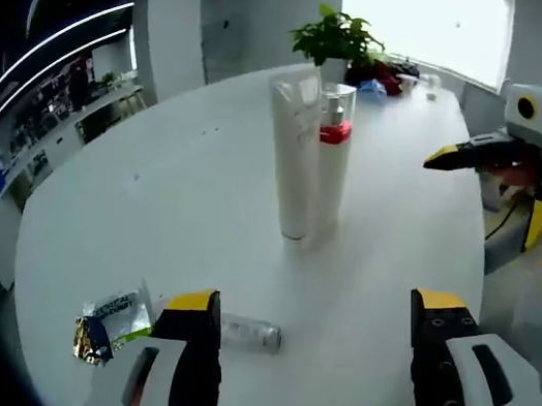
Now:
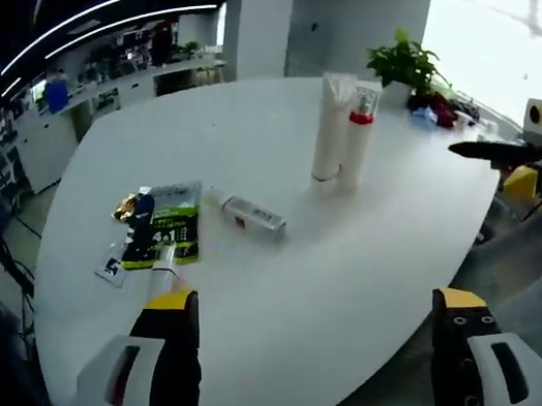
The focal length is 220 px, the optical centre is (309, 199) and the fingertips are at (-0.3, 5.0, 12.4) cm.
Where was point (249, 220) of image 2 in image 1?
[230, 339]
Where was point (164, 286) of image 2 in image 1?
out of view
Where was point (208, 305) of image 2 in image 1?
out of view
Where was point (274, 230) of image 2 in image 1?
[268, 339]
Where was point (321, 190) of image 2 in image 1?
[299, 249]
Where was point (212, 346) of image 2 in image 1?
out of view
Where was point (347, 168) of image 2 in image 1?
[322, 202]
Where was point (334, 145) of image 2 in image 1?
[308, 191]
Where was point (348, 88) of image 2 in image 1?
[311, 91]
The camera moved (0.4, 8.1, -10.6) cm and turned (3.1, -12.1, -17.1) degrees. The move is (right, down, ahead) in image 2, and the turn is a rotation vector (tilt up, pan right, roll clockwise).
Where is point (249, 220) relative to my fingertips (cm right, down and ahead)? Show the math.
Same point in image 1: (230, 339)
Lens distortion: too large to triangulate
Depth ~ 26.0 cm
Right of the camera = (x - centre x) * depth / focal length = (249 - 309) * 26.0 / 220 = -7.1 cm
Down from the camera = (y - centre y) * depth / focal length = (220 - 199) * 26.0 / 220 = 2.5 cm
Offset = (right, down, depth) - fingertips = (-7.1, 2.5, 26.0) - (-0.3, 5.0, 12.4) = (-6.8, -2.5, 13.6) cm
Would the fingertips close on that exact spot? no
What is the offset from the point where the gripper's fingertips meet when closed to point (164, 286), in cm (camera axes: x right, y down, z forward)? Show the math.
Same point in image 1: out of view, so can't triangulate
Depth ~ 17.0 cm
Right of the camera ~ -14.3 cm
Down from the camera ~ 8.6 cm
Offset = (right, down, depth) - fingertips = (-14.3, 8.6, 17.0) - (-0.3, 5.0, 12.4) = (-14.0, 3.6, 4.6) cm
Would the fingertips close on that exact spot? no
